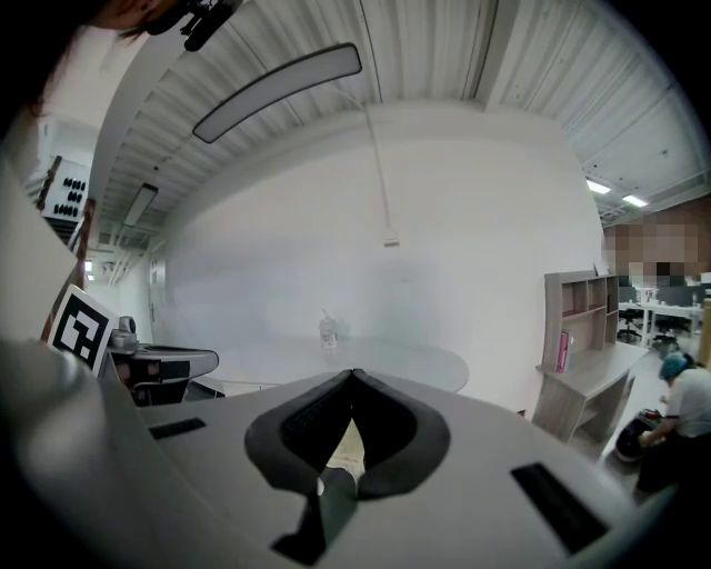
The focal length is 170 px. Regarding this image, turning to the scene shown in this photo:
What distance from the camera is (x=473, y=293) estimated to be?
0.81 meters

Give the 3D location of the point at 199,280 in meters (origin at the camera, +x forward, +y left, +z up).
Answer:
(1.335, 1.559, 0.069)

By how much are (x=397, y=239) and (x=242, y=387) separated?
1033mm

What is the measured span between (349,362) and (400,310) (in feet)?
1.42

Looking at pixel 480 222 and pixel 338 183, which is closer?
pixel 480 222

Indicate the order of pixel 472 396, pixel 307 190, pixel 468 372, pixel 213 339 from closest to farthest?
pixel 468 372
pixel 472 396
pixel 307 190
pixel 213 339

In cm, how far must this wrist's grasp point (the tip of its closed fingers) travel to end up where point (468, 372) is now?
53.1

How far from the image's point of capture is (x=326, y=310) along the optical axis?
3.320 feet

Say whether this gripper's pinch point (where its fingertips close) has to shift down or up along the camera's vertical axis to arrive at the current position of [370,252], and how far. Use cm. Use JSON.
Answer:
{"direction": "up", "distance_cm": 25.2}

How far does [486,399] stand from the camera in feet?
2.54

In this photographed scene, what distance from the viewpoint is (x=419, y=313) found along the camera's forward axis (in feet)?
2.90

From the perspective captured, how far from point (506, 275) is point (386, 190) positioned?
86.7cm

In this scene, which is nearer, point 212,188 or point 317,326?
point 317,326

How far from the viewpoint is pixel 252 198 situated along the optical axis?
117.4cm

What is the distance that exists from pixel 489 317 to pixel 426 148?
44.21 inches

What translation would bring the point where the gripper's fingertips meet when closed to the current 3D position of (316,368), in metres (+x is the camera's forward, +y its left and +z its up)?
(0.486, 0.138, -0.254)

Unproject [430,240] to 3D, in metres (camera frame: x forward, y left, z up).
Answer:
(0.873, -0.426, 0.262)

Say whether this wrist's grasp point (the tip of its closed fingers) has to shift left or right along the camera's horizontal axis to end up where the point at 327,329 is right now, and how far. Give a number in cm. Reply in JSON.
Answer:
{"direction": "left", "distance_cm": 12.7}

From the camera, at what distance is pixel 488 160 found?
0.77m

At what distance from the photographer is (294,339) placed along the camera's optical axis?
998mm

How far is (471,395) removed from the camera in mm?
799

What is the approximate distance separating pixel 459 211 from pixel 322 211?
837 mm

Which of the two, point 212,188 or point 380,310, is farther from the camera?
point 212,188

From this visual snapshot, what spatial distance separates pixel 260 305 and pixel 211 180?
5.359ft

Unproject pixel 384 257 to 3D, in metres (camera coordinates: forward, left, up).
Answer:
(0.933, -0.174, 0.171)

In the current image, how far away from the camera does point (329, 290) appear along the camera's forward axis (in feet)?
3.31

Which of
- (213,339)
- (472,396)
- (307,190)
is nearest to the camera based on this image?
(472,396)
